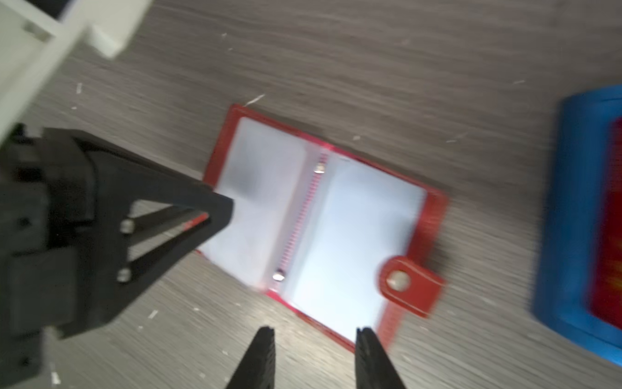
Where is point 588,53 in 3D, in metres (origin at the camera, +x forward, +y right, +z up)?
(0.149, 0.143, 0.068)

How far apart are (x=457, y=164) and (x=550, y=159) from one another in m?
0.045

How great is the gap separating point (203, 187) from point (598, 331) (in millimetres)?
185

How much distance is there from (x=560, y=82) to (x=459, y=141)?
0.056 meters

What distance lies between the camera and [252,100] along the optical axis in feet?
0.728

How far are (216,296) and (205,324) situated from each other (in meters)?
0.021

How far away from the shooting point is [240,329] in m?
0.228

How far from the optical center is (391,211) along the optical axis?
180 millimetres

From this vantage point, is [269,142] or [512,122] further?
[269,142]

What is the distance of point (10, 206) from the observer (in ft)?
0.312

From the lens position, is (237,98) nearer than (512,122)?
No

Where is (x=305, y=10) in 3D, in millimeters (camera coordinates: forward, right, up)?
(206, -4, 120)

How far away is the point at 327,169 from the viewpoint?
19.5cm

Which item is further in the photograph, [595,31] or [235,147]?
[235,147]

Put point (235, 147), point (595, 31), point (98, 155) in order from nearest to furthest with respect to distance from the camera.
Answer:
point (98, 155) → point (595, 31) → point (235, 147)

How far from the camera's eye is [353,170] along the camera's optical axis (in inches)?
7.34

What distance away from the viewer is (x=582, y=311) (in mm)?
135

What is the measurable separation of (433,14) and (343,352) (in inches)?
7.90

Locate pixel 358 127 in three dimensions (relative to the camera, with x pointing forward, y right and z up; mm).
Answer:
(195, 30, 40)

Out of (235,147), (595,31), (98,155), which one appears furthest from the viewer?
(235,147)

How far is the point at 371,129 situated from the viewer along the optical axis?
191mm

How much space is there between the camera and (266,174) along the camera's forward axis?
0.208 metres

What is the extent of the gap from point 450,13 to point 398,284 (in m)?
0.148
